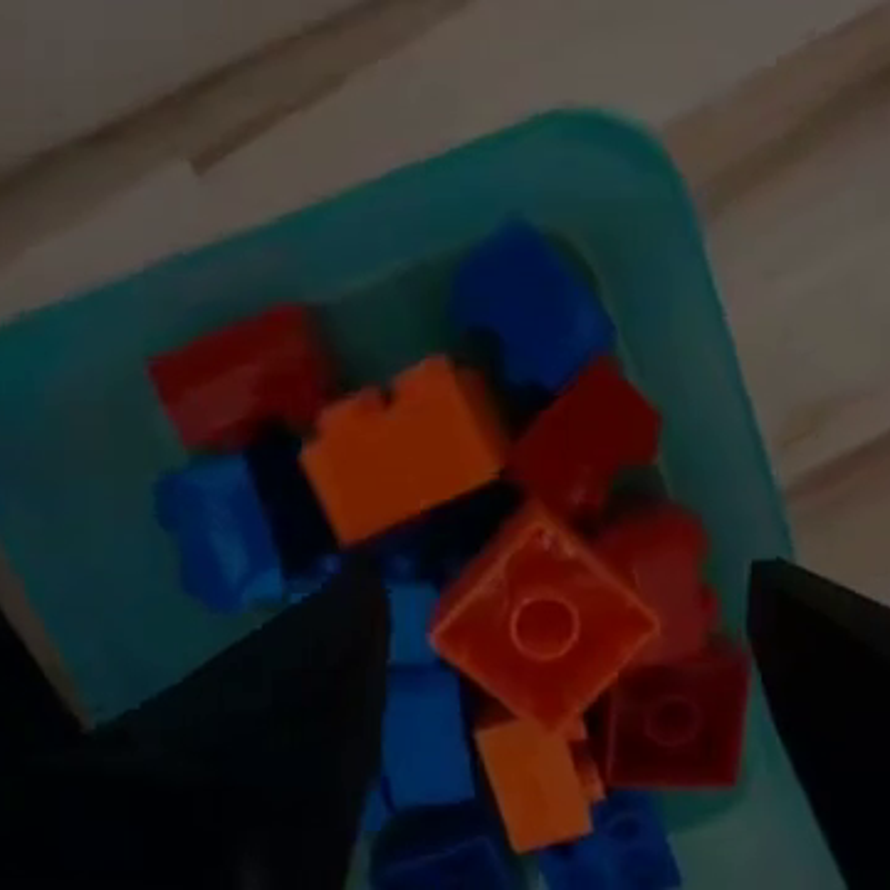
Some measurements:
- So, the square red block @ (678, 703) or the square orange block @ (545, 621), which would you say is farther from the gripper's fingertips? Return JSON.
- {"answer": "square red block"}
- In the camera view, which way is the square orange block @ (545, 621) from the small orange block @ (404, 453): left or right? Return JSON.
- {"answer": "right"}
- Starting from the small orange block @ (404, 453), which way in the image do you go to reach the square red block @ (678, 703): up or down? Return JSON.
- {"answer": "down"}
